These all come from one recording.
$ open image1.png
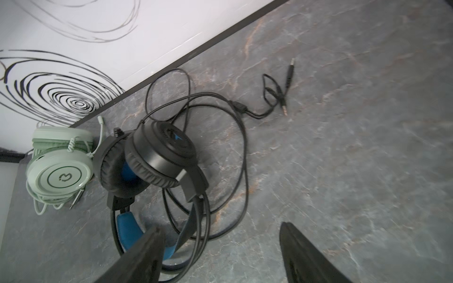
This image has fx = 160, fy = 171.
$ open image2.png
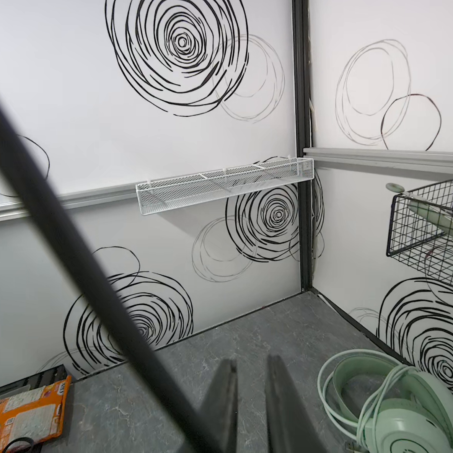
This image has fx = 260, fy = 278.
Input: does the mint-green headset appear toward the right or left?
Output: right
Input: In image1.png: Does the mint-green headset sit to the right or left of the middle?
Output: left
